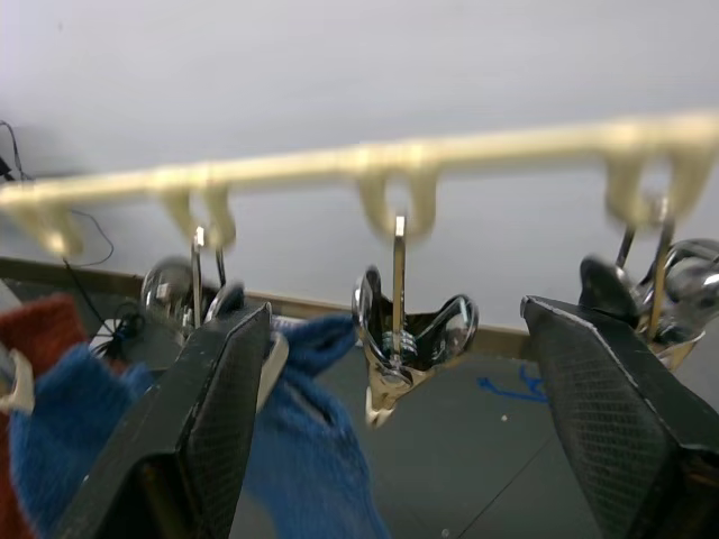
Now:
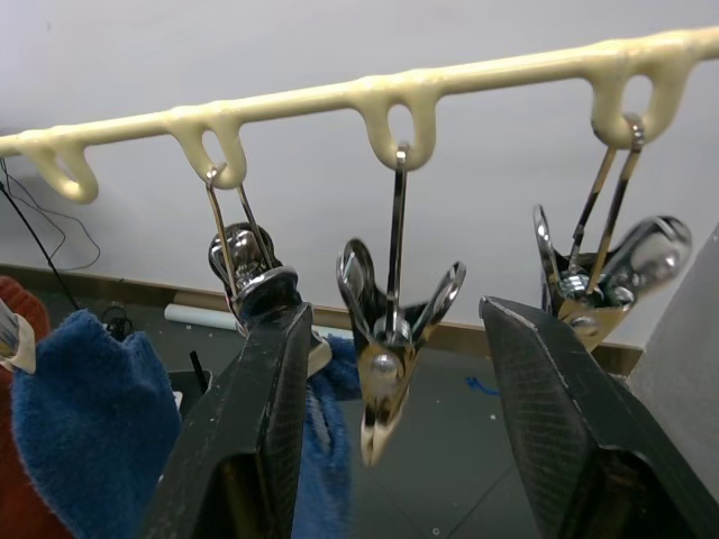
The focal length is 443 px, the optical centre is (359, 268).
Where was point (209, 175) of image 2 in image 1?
moved
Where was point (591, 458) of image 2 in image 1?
on the gripper
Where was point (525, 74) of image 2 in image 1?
moved
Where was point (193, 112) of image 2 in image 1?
moved
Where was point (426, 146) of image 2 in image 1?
moved
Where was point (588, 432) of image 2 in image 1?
on the gripper
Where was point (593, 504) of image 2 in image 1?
on the gripper
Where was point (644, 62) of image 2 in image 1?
moved
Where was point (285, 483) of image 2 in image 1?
on the gripper
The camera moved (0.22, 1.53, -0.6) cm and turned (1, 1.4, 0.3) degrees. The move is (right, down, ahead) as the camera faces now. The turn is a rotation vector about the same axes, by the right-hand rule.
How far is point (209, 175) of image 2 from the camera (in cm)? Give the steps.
Match in image 1: it moved, so can't triangulate
Depth: about 13.9 cm
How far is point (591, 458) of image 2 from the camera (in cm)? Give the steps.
Match in image 1: it moves with the camera, so can't triangulate
Depth: about 6.0 cm
